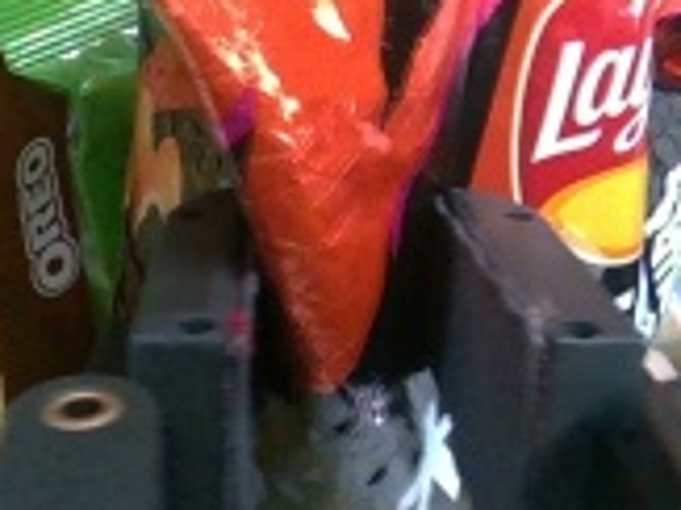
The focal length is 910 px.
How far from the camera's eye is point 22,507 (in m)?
0.06

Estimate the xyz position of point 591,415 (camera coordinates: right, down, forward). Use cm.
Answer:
(2.1, 1.4, 7.9)

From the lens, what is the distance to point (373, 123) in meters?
0.09

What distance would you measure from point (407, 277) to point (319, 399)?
0.02 meters

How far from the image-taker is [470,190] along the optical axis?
3.94 inches

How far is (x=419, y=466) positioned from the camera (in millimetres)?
121

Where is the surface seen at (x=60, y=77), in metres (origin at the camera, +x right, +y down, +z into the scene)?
(-0.041, -0.026, 0.128)

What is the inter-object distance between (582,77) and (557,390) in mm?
46

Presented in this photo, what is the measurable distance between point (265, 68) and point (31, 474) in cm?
3.9

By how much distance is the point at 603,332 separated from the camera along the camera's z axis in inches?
3.08

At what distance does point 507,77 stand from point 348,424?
0.04 m

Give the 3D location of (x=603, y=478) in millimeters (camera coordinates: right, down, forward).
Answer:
(22, 19, 81)

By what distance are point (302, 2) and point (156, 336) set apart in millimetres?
32

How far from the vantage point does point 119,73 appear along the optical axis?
0.437ft

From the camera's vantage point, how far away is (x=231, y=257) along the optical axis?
0.09 m

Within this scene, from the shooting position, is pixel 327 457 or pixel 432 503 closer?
pixel 327 457

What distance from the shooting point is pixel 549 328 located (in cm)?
7.8

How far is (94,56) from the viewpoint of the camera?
0.13 meters
